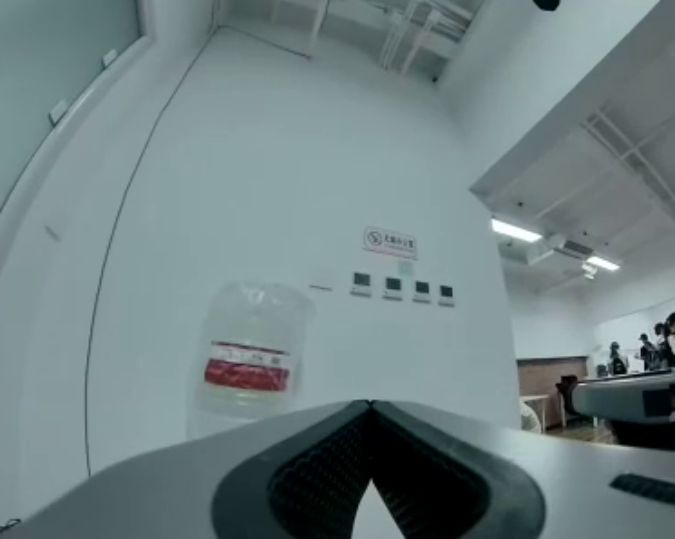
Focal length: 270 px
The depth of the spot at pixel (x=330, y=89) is 5 ft.
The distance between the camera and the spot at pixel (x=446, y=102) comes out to 6 ft.
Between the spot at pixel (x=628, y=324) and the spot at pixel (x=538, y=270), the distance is 10 ft.
